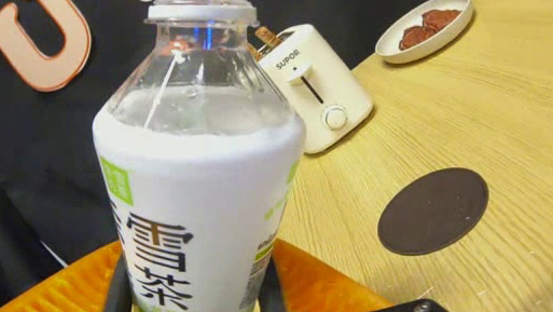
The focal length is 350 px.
distance from the dark round coaster at (433,212) to the bottle at (195,207) (centimeters) = 20.1
viewer distance to the dark round coaster at (433,212) (centimeters) = 23.1
depth order the small cream toaster at (321,87) vs pixel (166,230) - farther = small cream toaster at (321,87)
front-most of pixel (32,161), the bottle at (195,207) = bottle at (195,207)
